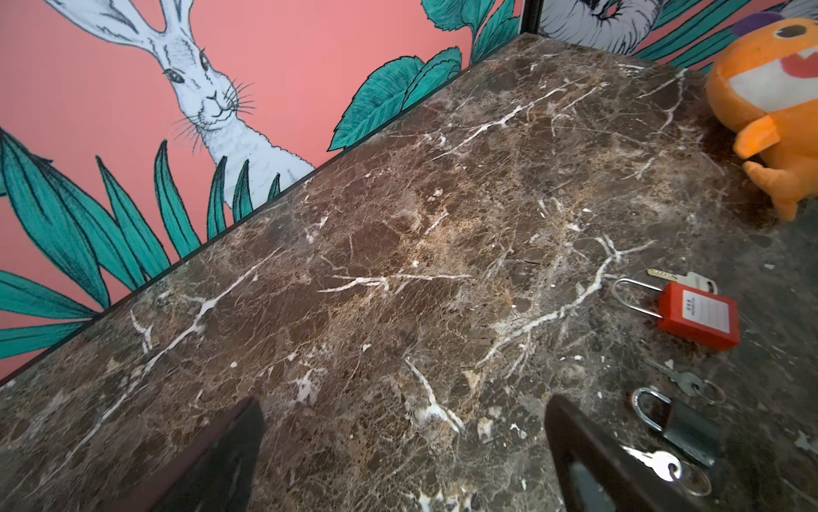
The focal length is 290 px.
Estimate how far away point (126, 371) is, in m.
0.302
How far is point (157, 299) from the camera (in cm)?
34.9
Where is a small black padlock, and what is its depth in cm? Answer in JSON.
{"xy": [691, 431], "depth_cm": 20.4}
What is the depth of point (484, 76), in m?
0.538
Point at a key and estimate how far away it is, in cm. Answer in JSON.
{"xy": [694, 280], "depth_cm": 27.2}
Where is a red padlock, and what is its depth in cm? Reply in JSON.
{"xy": [697, 315], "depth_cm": 23.8}
